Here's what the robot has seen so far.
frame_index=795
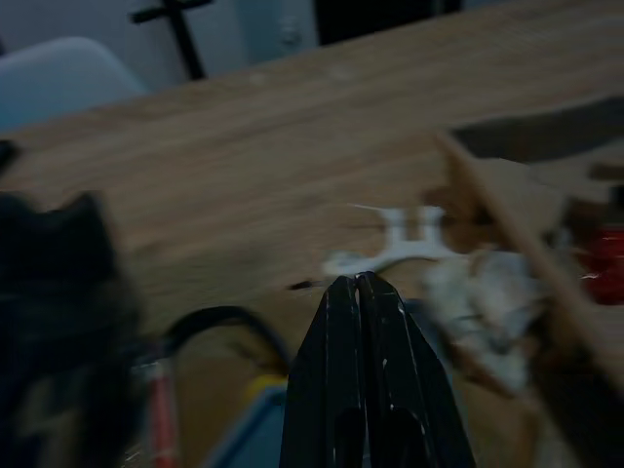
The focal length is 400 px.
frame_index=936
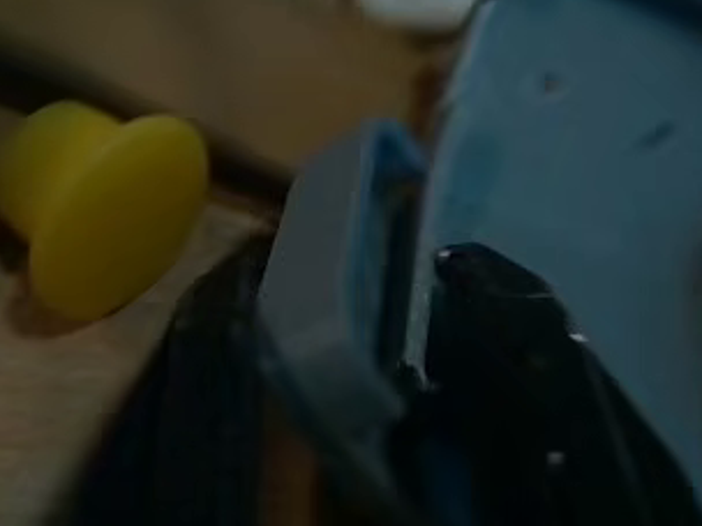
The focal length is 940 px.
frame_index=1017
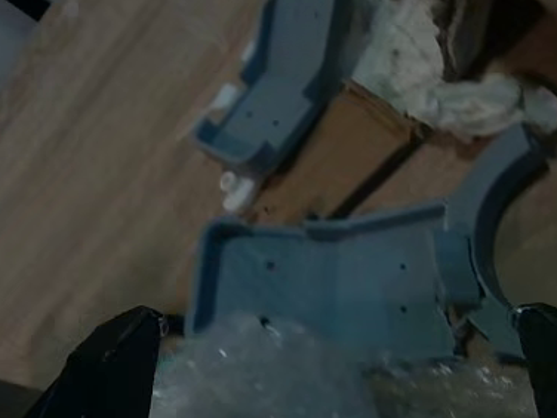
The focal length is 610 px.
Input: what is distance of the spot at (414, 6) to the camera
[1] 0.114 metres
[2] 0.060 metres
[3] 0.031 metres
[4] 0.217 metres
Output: [4] 0.217 metres
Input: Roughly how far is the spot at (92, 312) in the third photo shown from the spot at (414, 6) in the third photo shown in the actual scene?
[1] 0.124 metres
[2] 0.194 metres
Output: [2] 0.194 metres
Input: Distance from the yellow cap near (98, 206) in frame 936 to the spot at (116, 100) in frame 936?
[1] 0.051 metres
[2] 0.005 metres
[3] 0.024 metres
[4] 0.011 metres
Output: [3] 0.024 metres
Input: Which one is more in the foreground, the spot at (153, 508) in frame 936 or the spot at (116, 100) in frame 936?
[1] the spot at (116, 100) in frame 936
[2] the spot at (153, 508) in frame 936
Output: [2] the spot at (153, 508) in frame 936
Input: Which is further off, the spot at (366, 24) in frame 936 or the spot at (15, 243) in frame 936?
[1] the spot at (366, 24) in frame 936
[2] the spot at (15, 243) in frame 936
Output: [1] the spot at (366, 24) in frame 936
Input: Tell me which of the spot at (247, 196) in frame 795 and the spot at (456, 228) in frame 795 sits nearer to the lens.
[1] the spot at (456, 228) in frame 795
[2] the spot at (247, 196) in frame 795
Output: [1] the spot at (456, 228) in frame 795
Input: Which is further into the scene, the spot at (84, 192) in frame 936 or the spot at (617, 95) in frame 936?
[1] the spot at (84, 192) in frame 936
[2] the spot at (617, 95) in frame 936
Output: [2] the spot at (617, 95) in frame 936
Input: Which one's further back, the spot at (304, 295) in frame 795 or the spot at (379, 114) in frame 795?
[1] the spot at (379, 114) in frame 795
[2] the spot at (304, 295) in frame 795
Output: [1] the spot at (379, 114) in frame 795
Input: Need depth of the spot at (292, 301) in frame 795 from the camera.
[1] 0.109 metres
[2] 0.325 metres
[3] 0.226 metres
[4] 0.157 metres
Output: [3] 0.226 metres
